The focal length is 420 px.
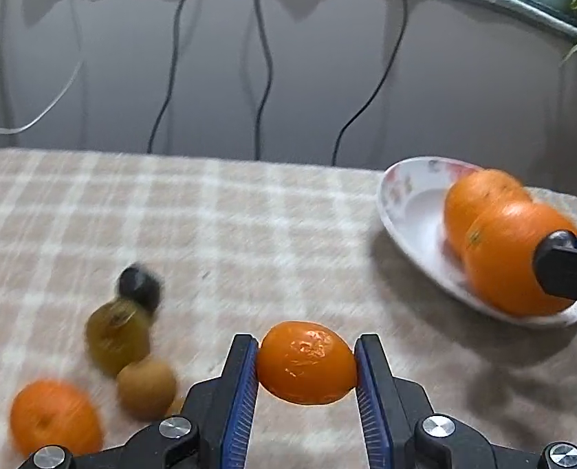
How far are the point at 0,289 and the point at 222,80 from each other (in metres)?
0.358

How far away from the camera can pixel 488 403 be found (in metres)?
0.196

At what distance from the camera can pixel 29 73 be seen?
1.354 ft

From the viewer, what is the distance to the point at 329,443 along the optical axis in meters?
0.169

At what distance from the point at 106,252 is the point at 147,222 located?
3.6 centimetres

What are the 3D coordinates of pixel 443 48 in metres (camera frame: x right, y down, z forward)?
(0.196, -0.239, 0.478)

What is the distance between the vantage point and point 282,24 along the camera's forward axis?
43.8cm

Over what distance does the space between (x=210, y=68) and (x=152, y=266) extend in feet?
1.020

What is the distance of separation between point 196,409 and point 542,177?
73.8 centimetres

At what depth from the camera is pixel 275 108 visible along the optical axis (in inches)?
19.93

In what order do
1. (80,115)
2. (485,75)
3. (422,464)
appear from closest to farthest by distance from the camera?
(422,464)
(80,115)
(485,75)

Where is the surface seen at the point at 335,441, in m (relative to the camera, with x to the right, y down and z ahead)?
(0.020, 0.091, 0.170)

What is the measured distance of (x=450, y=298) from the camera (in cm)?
25.7

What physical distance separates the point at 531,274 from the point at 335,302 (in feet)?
0.358

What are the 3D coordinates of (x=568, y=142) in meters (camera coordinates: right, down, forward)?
(0.479, -0.160, 0.600)

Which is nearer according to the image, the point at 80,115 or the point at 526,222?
the point at 526,222

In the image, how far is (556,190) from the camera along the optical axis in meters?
0.666

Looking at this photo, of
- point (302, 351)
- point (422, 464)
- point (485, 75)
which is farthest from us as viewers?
point (485, 75)

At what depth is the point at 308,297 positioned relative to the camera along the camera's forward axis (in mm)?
237

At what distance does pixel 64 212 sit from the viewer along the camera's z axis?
25.1 centimetres

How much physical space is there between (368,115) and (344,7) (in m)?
0.150

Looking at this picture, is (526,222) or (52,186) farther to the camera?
(52,186)
